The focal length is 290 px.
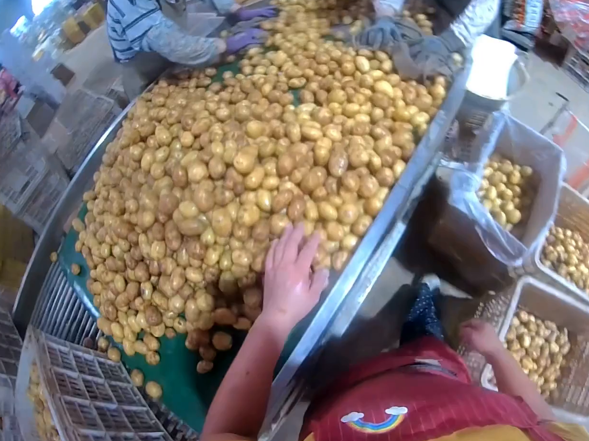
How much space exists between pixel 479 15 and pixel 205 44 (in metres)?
0.861

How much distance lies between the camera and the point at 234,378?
379 millimetres

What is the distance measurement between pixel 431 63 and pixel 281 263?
0.664 metres

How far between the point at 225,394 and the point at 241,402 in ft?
0.086

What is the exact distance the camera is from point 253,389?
379 millimetres

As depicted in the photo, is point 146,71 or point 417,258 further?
point 417,258

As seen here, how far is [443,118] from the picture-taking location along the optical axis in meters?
0.601

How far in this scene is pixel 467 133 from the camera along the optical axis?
145.6cm

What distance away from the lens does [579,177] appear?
0.651 m

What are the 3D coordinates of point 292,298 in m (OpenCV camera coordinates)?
(-0.005, 0.116, 0.426)

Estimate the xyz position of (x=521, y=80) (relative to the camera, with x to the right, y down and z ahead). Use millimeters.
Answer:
(872, -554, 793)

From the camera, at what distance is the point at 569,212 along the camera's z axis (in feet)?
2.557

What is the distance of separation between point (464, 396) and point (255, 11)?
121.6 cm

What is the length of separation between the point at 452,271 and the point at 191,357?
105.7cm

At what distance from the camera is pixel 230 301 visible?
23.64 inches

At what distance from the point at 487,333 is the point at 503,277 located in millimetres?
589

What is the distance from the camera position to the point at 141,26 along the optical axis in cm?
64.3

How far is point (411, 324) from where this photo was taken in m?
0.913

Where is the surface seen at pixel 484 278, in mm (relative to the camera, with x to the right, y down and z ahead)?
(748, 247, 980)
